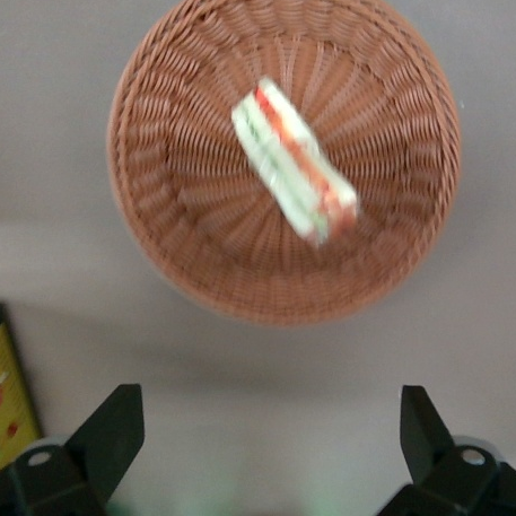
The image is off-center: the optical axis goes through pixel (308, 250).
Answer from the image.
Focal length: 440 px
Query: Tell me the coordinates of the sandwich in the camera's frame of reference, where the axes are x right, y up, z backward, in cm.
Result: [-1.0, 6.6, -32.1]
